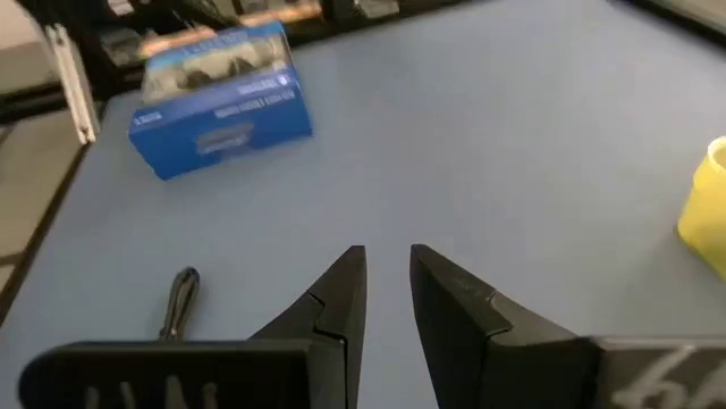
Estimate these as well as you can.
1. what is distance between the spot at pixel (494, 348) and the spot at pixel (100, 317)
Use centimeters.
about 33.1 cm
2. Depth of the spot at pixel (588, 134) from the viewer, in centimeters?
about 33.3 cm
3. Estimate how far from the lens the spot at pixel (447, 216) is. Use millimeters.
about 299 mm
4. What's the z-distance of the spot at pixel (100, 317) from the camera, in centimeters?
about 28.8 cm
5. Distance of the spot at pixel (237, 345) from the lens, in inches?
about 1.4 in
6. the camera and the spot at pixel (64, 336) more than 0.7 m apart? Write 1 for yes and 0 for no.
0
